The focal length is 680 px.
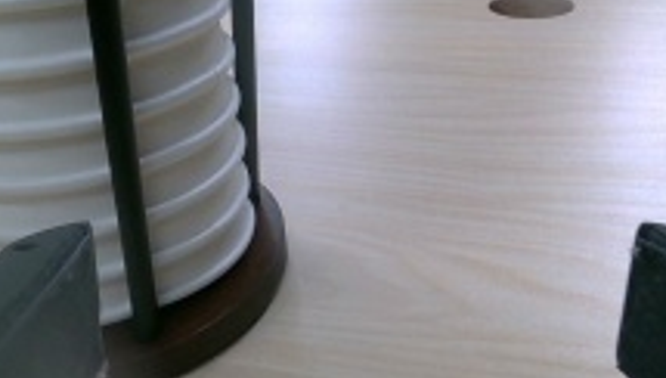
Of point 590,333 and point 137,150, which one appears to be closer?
point 137,150

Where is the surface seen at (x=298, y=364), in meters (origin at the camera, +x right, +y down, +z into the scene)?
(-0.009, 0.046, 0.176)

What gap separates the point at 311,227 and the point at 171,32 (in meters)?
0.10

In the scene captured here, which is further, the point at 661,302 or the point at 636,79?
the point at 636,79

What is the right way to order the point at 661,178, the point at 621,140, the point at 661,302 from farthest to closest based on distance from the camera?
the point at 621,140 → the point at 661,178 → the point at 661,302

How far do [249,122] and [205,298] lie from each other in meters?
0.06

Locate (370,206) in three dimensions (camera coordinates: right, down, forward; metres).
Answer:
(0.013, 0.006, 0.238)

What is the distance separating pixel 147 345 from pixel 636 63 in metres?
0.27

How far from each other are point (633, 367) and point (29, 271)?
0.08 meters

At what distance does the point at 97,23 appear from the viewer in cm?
12.9

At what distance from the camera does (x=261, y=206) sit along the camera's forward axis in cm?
22.2

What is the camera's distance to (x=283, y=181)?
256 millimetres

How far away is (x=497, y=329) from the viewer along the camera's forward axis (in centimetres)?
18.2

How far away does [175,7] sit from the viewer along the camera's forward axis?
0.15m

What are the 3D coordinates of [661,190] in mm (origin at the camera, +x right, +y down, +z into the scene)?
(111, 1, 234)

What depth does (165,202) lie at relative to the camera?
0.531ft

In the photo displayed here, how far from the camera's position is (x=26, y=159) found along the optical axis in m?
0.14

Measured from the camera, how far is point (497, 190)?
240 millimetres

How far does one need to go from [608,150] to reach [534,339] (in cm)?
10.9

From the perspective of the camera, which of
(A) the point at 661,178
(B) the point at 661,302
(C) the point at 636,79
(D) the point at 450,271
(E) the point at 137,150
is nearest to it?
(B) the point at 661,302

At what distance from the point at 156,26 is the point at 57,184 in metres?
0.04

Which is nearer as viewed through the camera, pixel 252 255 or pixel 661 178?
pixel 252 255

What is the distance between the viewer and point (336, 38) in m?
0.39
